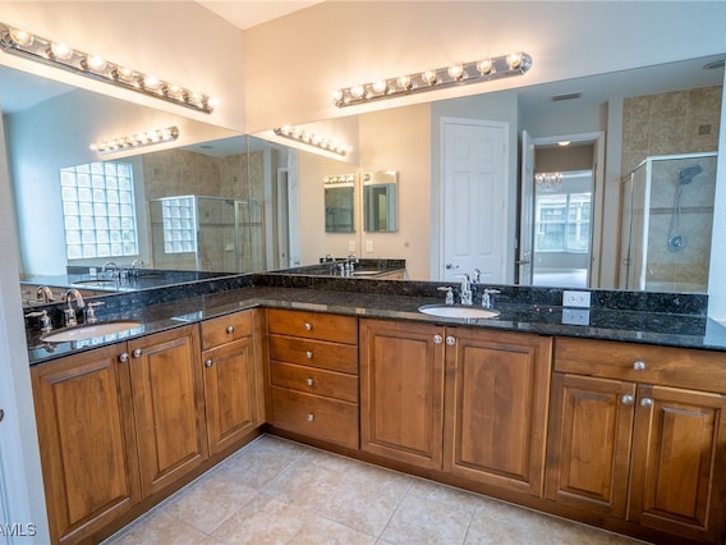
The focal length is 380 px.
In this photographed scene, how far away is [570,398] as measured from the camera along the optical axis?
1659mm

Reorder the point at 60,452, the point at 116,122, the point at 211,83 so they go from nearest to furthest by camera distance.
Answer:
1. the point at 60,452
2. the point at 116,122
3. the point at 211,83

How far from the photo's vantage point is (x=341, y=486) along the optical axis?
2047 mm

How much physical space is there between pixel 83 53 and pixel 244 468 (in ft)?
8.08

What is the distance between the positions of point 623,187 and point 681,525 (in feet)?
5.00

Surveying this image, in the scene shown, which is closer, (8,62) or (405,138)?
(8,62)

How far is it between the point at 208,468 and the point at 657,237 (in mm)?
2714

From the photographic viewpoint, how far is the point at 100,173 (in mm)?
2135

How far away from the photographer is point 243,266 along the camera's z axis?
3023 millimetres

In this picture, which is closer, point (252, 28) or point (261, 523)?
point (261, 523)

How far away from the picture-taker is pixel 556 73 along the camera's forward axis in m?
2.09

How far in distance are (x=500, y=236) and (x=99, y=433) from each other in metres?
2.22

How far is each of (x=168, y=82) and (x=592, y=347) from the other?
288 centimetres

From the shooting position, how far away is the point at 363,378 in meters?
2.12

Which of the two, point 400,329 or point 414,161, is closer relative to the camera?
point 400,329

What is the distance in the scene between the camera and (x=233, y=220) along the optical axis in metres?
2.93

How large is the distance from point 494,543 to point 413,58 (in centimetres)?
264

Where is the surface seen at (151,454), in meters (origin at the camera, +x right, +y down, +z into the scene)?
(-0.98, 0.84, 1.76)

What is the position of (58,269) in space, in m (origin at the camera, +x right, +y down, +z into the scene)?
(-1.57, -0.02, 1.94)

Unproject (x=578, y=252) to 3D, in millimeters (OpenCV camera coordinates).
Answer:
(1169, -108, 2103)

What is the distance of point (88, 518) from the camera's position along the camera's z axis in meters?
1.52

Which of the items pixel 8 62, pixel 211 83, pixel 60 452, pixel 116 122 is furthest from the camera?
pixel 211 83

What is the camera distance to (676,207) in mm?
1918
